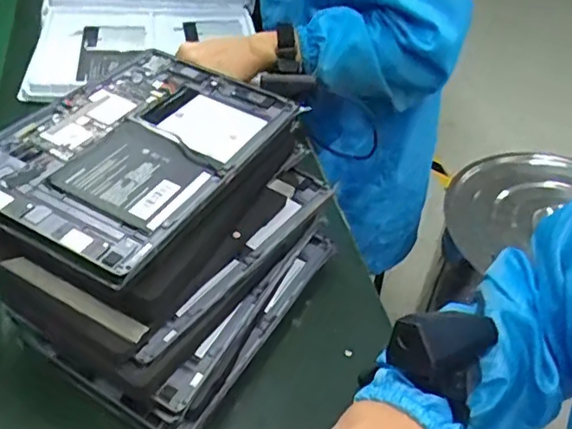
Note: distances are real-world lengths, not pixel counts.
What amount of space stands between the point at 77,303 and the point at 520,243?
2.815ft

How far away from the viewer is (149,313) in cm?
39.4

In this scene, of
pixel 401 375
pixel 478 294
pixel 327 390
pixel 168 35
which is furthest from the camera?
pixel 168 35

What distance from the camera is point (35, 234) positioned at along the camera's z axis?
36.3cm

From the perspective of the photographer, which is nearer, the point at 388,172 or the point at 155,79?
the point at 155,79

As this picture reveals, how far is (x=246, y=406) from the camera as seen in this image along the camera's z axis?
1.551 ft

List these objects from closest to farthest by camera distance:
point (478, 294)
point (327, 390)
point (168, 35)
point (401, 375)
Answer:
point (401, 375) < point (478, 294) < point (327, 390) < point (168, 35)

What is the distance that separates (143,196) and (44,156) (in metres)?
0.088

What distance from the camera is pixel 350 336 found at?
533 millimetres

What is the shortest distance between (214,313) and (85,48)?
591mm

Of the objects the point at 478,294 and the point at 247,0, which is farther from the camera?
the point at 247,0

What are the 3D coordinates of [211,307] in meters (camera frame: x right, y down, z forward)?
(-0.058, 0.072, 0.444)

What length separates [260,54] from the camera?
2.450 feet

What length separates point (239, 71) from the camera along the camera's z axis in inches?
30.09

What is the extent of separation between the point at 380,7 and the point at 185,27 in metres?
0.367

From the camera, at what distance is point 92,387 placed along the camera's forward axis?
1.433 ft

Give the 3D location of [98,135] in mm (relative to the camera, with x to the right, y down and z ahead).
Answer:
(-153, -64, 461)

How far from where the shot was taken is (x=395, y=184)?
998mm

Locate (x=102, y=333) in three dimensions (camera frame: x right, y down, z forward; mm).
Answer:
(-129, 84, 398)

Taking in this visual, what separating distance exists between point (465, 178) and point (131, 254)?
874 millimetres

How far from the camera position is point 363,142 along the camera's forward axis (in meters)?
0.890

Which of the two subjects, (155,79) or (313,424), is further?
(155,79)

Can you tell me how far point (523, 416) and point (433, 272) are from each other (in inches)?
39.76
